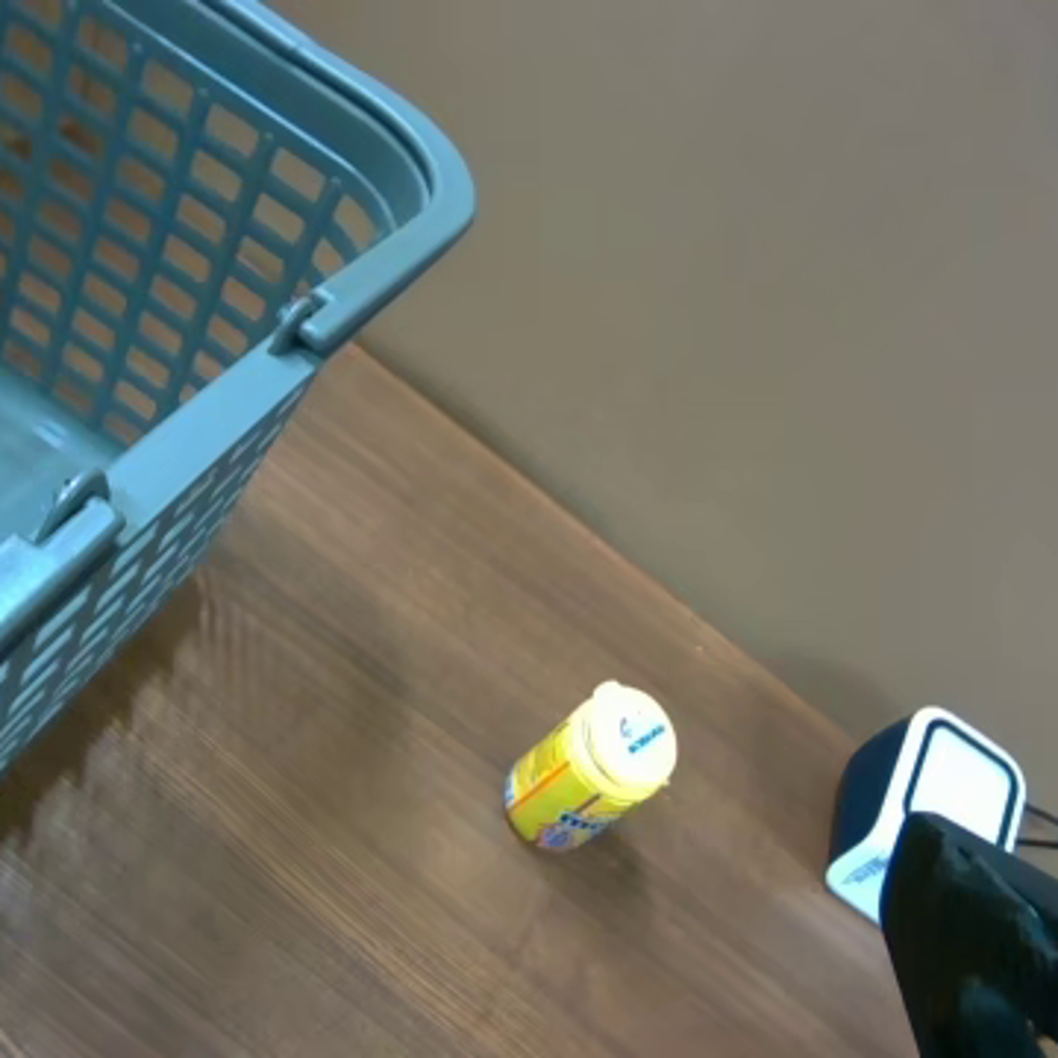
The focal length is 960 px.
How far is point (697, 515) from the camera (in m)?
0.701
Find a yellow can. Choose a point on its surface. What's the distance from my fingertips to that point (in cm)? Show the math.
Where the fingertips would meet: pixel (401, 867), depth ≈ 9.5 cm
Yellow can: pixel (601, 762), depth ≈ 47.1 cm
Forward = object depth − fingertip depth = 47.1 − 9.5 = 37.6 cm
Right of the fingertips ≈ 9.5 cm
Down from the fingertips ≈ 8.1 cm
Straight-line distance = √(forward² + right² + down²) = √(37.6² + 9.5² + 8.1²) = 39.6 cm
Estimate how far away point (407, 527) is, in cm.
64.7
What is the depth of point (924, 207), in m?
0.537
